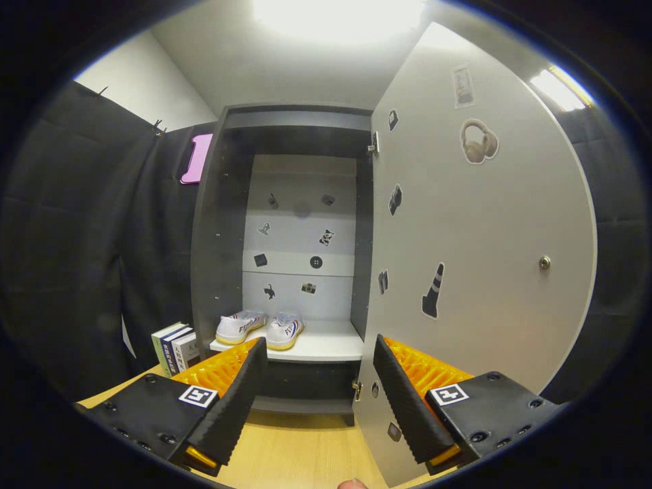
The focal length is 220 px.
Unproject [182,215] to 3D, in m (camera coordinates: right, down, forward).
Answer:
(-0.643, -0.156, 0.844)

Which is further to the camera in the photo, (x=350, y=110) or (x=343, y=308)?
(x=343, y=308)

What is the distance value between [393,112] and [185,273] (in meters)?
0.966

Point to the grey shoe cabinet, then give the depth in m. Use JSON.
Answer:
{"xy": [214, 224], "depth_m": 0.455}

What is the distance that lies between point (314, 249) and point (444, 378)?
63.8 centimetres

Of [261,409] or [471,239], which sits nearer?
[471,239]

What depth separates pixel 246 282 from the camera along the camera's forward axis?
2.223 feet

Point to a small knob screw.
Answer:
[544, 262]

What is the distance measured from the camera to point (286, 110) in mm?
436

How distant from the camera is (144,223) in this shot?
81.6 centimetres

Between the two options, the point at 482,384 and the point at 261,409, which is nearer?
the point at 482,384

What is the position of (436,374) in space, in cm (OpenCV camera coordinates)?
(5.7, 7.6, 8.5)

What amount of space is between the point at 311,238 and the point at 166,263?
68.3cm

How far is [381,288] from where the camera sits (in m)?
0.349

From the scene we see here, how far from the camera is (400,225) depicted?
11.81 inches

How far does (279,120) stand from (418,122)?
345 millimetres

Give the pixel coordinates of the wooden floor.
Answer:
(291, 455)

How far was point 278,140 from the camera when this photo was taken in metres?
0.561

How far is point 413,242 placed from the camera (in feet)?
0.842

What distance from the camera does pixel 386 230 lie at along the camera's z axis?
1.156ft
